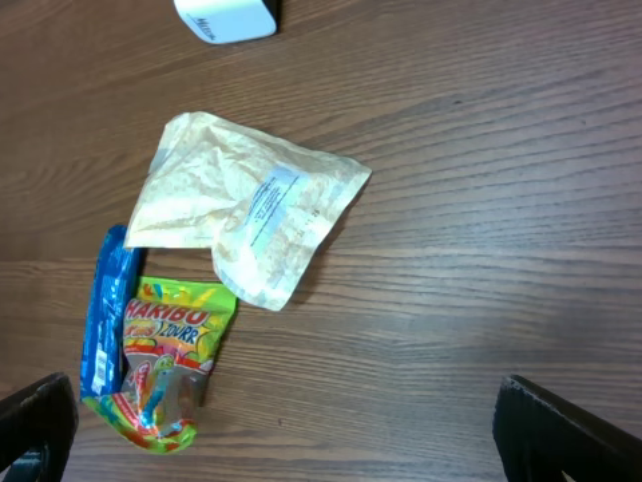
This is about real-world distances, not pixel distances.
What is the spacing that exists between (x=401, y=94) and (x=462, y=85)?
0.153 feet

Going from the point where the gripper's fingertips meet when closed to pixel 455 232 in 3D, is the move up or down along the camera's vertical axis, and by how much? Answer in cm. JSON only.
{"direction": "up", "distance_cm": 4.1}

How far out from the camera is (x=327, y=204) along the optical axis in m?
0.36

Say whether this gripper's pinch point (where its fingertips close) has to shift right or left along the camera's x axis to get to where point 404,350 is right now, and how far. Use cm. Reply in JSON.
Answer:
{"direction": "right", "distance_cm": 7.4}

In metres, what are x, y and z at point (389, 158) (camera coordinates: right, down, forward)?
(0.056, -0.068, 0.367)

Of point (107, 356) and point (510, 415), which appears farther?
point (107, 356)

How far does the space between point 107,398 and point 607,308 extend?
0.41m

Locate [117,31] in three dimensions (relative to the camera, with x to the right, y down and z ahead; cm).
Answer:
(-24.8, -25.5, 50.2)

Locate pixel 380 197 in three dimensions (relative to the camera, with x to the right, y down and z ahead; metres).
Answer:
(0.049, -0.036, 0.368)

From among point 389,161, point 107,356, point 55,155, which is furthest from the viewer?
point 55,155

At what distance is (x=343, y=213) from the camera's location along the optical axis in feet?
1.24

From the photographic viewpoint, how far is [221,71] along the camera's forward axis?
438 millimetres

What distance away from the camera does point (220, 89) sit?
438 millimetres

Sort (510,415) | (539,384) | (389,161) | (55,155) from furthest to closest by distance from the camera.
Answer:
1. (55,155)
2. (389,161)
3. (539,384)
4. (510,415)

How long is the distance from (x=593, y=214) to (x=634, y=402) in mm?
124

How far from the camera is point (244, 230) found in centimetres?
35.1

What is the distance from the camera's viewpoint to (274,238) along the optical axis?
0.35 meters

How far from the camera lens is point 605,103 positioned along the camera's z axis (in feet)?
1.03

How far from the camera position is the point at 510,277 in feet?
1.08

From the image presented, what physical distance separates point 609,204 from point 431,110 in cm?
14.1

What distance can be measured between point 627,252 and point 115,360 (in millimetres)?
455

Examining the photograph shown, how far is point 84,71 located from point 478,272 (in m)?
0.51

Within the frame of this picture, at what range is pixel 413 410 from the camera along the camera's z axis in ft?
1.14

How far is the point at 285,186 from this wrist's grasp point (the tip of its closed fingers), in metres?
0.27

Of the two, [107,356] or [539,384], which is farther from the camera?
[107,356]

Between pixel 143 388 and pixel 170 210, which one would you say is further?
pixel 170 210

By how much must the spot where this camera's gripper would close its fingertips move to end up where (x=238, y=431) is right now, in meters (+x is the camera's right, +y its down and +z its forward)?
(-0.069, 0.146, 0.309)
